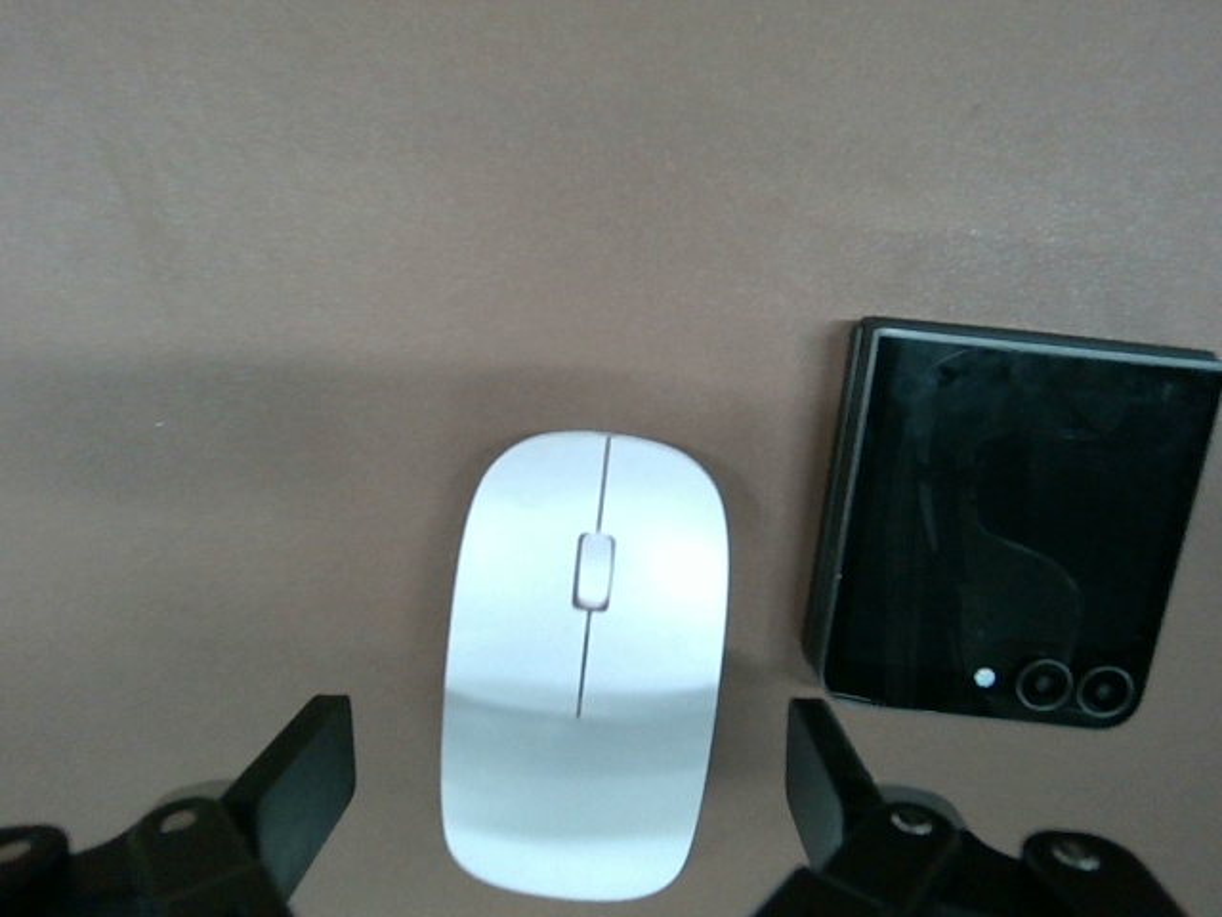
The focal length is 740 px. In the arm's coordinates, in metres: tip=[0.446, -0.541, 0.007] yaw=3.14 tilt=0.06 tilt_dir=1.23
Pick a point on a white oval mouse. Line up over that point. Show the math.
White oval mouse: pixel (585, 688)
Spot straight below the gripper: (570, 746)
Error right in the picture ≈ 0.005 m
Error up in the picture ≈ 0.020 m
Picture right, in the arm's axes = (cos(yaw), sin(yaw)) = (cos(3.14), sin(3.14)) = (-1.000, 0.002)
Picture up, in the arm's axes = (-sin(yaw), cos(yaw)) = (-0.002, -1.000)
Move = error right × picture right + error up × picture up = 0.005 × (-1.000, 0.002) + 0.020 × (-0.002, -1.000) = (-0.005, -0.020) m
Goal = tip + move = (0.446, -0.541) + (-0.005, -0.020) = (0.441, -0.561) m
Length of the move = √((-0.005)² + (-0.020)²) = 0.021 m
Already lined up (within 0.02 m)? 0.021 ≥ 0.02, so no
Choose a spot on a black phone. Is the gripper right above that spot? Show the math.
Black phone: pixel (1012, 524)
Spot straight below the gripper: (570, 746)
Error right in the picture ≈ 0.091 m
Error up in the picture ≈ 0.050 m
Picture right, in the arm's axes = (cos(yaw), sin(yaw)) = (cos(3.14), sin(3.14)) = (-1.000, 0.002)
Picture up, in the arm's axes = (-sin(yaw), cos(yaw)) = (-0.002, -1.000)
Move = error right × picture right + error up × picture up = 0.091 × (-1.000, 0.002) + 0.050 × (-0.002, -1.000) = (-0.091, -0.050) m
Goal = tip + move = (0.446, -0.541) + (-0.091, -0.050) = (0.355, -0.591) m
Length of the move = √((-0.091)² + (-0.050)²) = 0.104 m
Lined up (within 0.02 m)? 0.104 ≥ 0.02, so no
